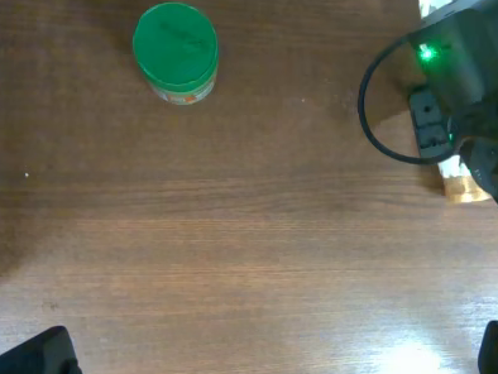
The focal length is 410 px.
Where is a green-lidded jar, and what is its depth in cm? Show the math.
Location: (173, 37)
Endpoints: (134, 53), (218, 53)
Apparent size = 218 - 134 = 84 px
Actual size ≈ 6.4 cm
Depth = focal length × actual size / apparent size = 410 × 6.4 / 84 = 31.2 cm
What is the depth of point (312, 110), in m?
0.428
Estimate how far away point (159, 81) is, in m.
0.323
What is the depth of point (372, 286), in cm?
44.5
